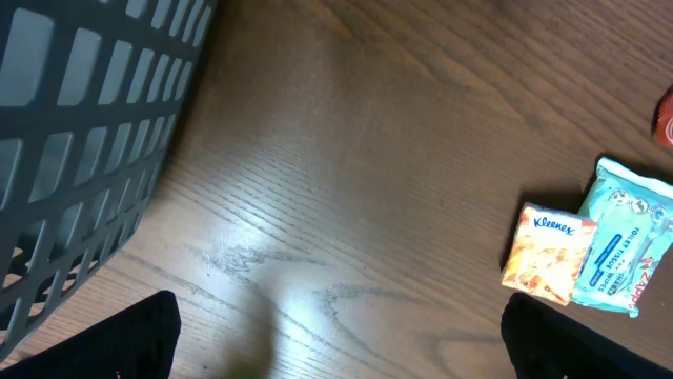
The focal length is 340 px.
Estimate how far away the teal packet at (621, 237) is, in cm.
29.6
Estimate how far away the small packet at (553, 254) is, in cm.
27.8
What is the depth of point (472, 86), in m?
0.281
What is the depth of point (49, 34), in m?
0.095
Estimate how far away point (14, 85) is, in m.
0.092
